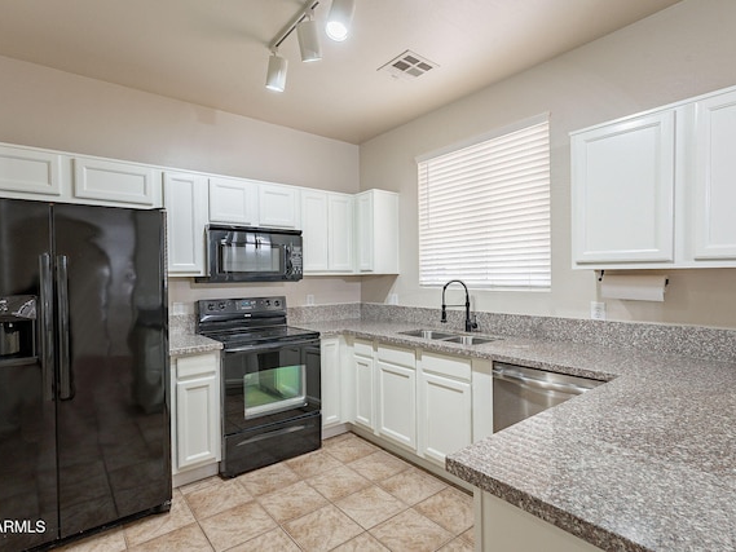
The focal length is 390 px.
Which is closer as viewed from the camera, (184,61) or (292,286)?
(184,61)

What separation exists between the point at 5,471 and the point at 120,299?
91 centimetres

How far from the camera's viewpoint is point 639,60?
7.09 feet

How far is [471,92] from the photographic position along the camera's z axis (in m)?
2.98

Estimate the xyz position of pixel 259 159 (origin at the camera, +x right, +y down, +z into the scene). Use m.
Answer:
(-0.97, -1.04, 3.50)

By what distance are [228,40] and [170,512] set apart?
275 centimetres

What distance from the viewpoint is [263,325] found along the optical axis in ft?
11.0

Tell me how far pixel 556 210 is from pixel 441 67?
1.20 metres

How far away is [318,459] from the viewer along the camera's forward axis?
289 cm

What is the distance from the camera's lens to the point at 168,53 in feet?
7.91

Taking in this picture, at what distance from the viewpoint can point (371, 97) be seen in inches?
120

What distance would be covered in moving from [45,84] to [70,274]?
1.52m

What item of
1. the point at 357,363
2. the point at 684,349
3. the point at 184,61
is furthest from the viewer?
the point at 357,363

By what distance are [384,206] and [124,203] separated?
80.7 inches

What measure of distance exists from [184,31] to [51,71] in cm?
113

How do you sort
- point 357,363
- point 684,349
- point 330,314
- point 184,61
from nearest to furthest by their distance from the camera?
point 684,349 → point 184,61 → point 357,363 → point 330,314

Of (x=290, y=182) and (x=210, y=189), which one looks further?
(x=290, y=182)

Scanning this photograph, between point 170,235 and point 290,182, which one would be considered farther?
point 290,182

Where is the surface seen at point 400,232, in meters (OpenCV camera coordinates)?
(0.31, -0.42, 3.74)

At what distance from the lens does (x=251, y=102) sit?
10.3ft

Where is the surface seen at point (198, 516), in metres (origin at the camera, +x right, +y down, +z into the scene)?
(-0.96, 1.37, 2.24)

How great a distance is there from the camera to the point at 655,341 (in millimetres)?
2100

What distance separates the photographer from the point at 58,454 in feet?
6.38
